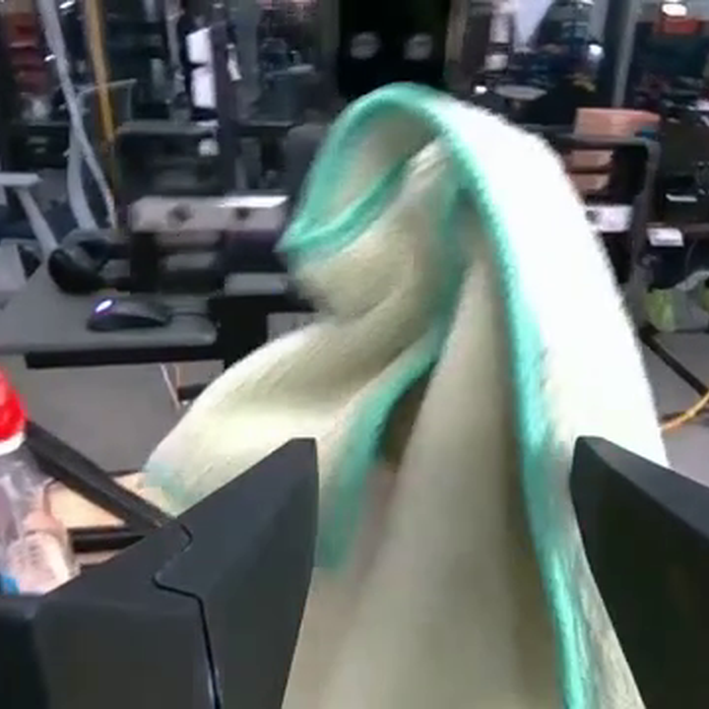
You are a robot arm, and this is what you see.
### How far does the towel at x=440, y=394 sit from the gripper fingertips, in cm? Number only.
2.1

